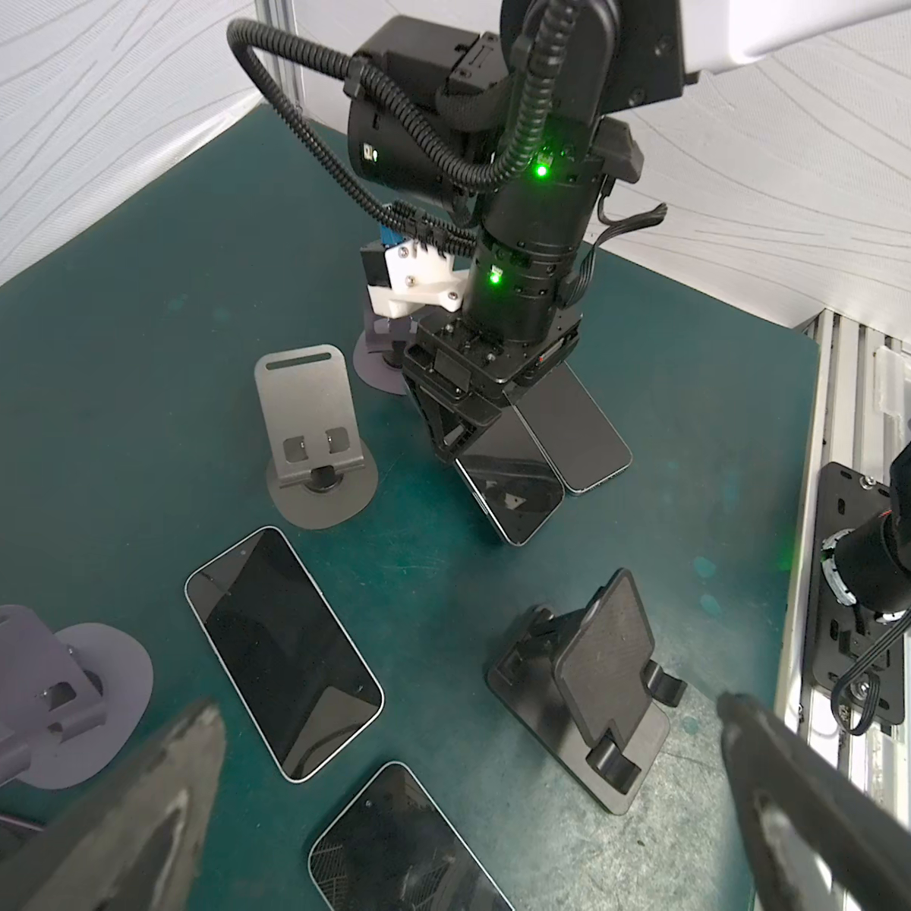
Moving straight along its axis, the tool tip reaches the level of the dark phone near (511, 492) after 0.291 metres.
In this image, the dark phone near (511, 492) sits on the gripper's right.
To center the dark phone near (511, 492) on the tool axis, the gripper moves 0.033 metres right and 0.135 metres down.
